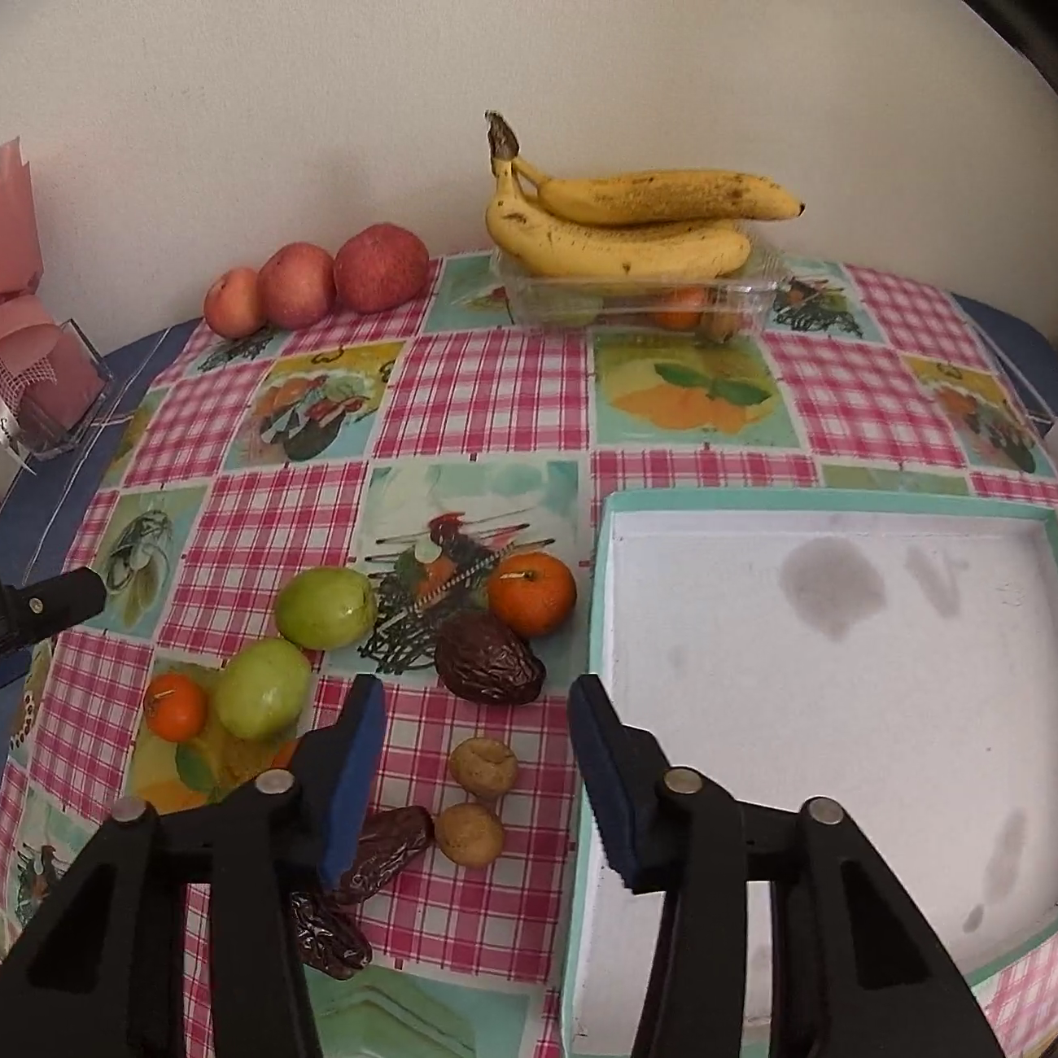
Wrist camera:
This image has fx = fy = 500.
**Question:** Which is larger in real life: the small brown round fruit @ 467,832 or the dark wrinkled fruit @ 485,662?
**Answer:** dark wrinkled fruit

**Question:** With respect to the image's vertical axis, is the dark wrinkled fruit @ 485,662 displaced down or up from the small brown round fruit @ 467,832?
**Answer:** up

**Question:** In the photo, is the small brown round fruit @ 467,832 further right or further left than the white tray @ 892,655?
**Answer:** left

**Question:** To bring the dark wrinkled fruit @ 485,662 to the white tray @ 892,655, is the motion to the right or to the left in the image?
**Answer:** right

